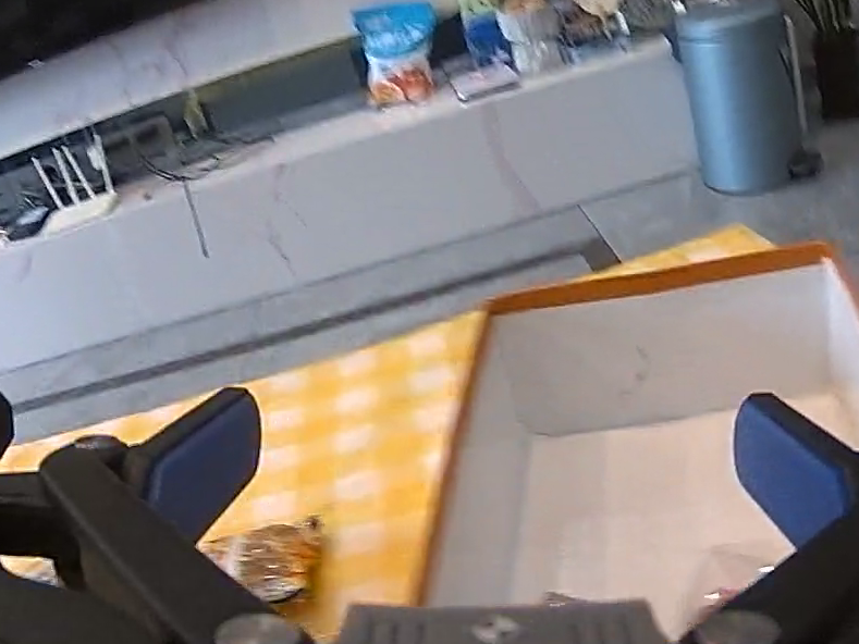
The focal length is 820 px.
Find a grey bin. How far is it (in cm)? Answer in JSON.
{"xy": [733, 45], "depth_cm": 162.9}
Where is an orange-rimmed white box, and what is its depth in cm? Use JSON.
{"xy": [588, 472], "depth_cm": 48.8}
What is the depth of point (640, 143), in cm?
187.8
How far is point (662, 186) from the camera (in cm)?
188.9
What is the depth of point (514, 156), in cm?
184.7
